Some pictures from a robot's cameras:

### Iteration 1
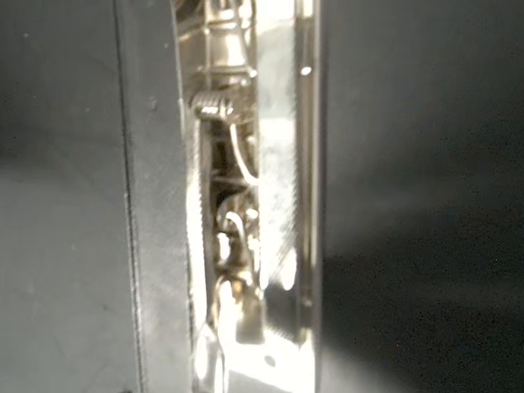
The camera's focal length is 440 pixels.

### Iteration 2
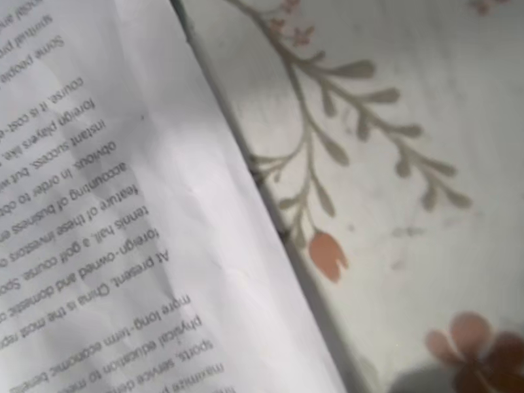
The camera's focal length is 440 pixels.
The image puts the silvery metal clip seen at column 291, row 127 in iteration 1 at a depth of 98 mm.
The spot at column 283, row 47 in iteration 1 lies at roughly 95 mm from the camera.
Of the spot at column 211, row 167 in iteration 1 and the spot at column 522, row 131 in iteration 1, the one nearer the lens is the spot at column 522, row 131 in iteration 1.
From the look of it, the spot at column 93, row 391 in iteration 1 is 153 mm from the camera.
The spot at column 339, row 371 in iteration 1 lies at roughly 111 mm from the camera.
